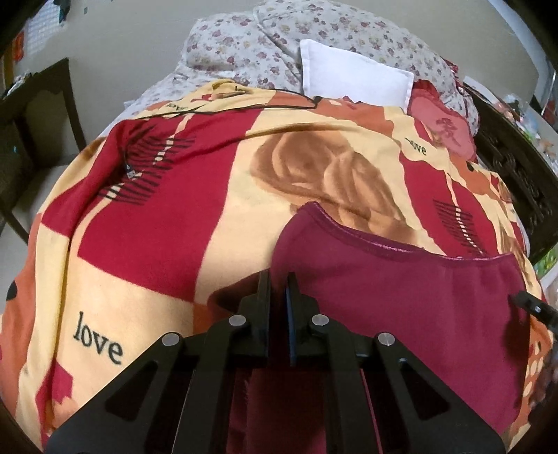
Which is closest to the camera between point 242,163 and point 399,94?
point 242,163
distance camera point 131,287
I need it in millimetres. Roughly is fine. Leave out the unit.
125
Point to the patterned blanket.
140,279
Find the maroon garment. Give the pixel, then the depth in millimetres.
400,297, 131 mm
